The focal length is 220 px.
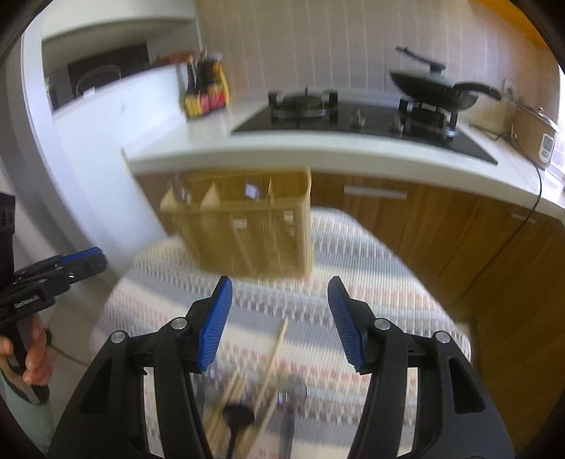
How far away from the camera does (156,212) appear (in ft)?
2.25

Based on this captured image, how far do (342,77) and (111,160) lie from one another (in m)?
0.91

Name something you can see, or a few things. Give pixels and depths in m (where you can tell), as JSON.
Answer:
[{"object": "woven mat", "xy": [370, 281], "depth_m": 0.297}, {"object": "dark spoon", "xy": [238, 416]}]

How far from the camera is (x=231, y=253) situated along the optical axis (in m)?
0.29

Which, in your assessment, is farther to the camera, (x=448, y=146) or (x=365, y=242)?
(x=448, y=146)

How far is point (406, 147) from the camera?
15.11 inches

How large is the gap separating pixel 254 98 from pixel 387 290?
95.6 centimetres

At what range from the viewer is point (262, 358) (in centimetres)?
24.3

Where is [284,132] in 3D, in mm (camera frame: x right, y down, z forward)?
(7, -227, 470)

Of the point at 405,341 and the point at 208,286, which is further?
the point at 208,286

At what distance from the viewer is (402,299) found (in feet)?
0.88

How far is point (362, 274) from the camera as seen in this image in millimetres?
308

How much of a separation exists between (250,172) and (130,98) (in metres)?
0.59

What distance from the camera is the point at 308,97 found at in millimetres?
596

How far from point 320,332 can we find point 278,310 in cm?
6.7

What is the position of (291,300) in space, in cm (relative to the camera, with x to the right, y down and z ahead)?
(1.5, 10.0, 29.6)

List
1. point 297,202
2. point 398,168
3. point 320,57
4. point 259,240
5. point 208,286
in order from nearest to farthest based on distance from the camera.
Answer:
point 297,202 < point 259,240 < point 208,286 < point 398,168 < point 320,57

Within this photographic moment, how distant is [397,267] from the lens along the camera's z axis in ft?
1.00
